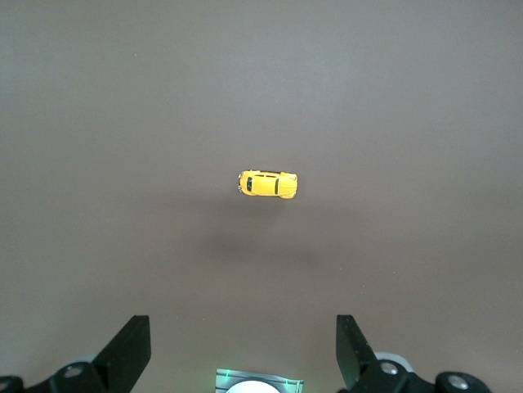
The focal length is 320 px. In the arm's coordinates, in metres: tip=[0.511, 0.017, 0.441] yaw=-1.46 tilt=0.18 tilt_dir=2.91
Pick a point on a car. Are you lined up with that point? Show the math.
Car: at (268, 184)
Where the gripper would land: (272, 174)
Error right in the image ≈ -0.007 m
Error up in the image ≈ -0.016 m
Image right, in the arm's axes = (cos(yaw), sin(yaw)) = (cos(-1.46), sin(-1.46)) = (0.111, -0.994)
Image up, in the arm's axes = (-sin(yaw), cos(yaw)) = (0.994, 0.111)
Move = error right × image right + error up × image up = -0.007 × (0.111, -0.994) + (-0.016) × (0.994, 0.111) = (-0.017, 0.005) m
New position = tip + move = (0.511, 0.017) + (-0.017, 0.005) = (0.494, 0.022) m
Distance to move = √((-0.017)² + 0.005²) = 0.018 m
Lined up (within 0.02 m)? 0.018 < 0.02, so yes
